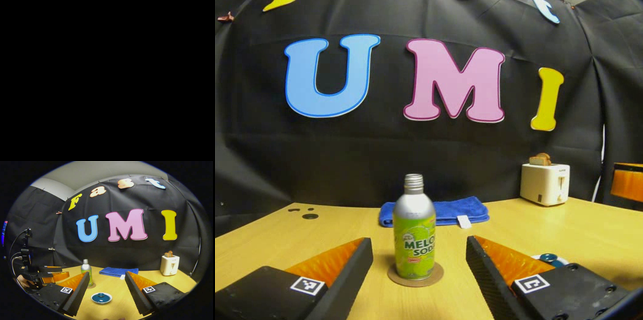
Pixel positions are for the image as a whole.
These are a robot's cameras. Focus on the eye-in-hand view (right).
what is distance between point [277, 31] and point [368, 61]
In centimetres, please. 43.9 cm
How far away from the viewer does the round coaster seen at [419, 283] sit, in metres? 0.251 m
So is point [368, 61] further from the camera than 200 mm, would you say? yes
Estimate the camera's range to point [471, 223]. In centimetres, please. 51.7 cm
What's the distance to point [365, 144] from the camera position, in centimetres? 57.5 cm
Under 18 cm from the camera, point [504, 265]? yes
